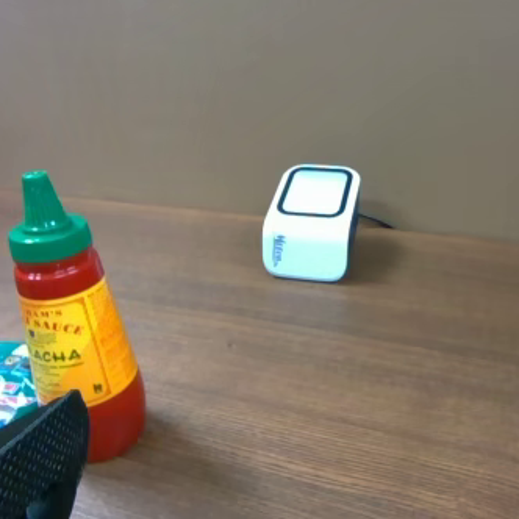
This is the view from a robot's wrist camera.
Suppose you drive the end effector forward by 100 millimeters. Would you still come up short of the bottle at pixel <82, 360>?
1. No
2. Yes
2

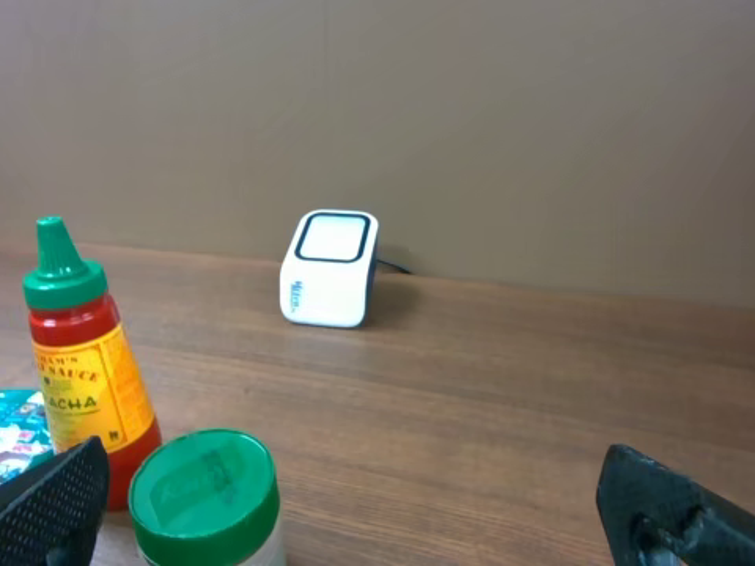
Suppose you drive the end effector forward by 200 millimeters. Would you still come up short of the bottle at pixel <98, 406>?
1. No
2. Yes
1

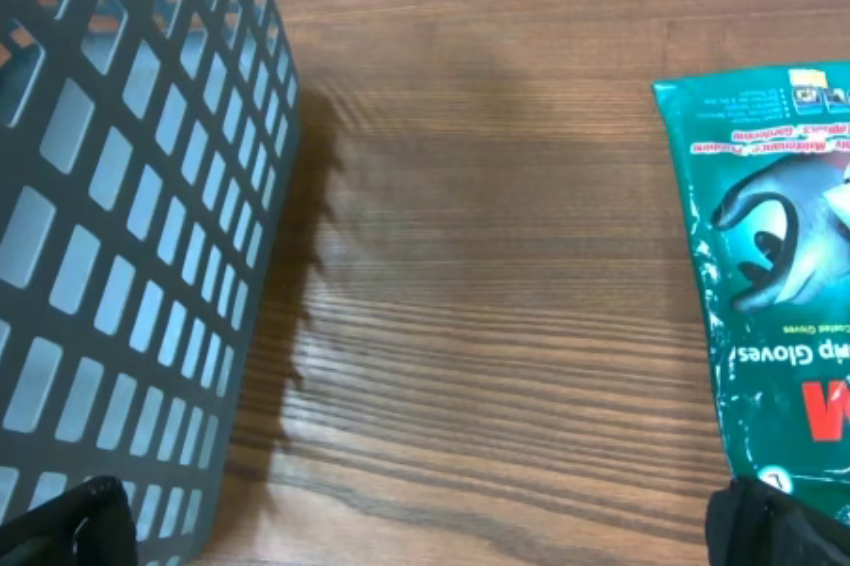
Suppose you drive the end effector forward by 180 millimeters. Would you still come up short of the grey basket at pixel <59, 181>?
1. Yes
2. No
2

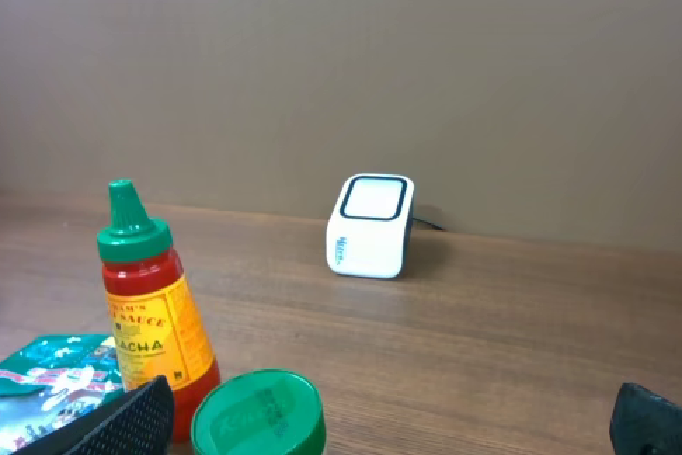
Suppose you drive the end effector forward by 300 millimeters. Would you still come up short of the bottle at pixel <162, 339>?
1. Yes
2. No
2

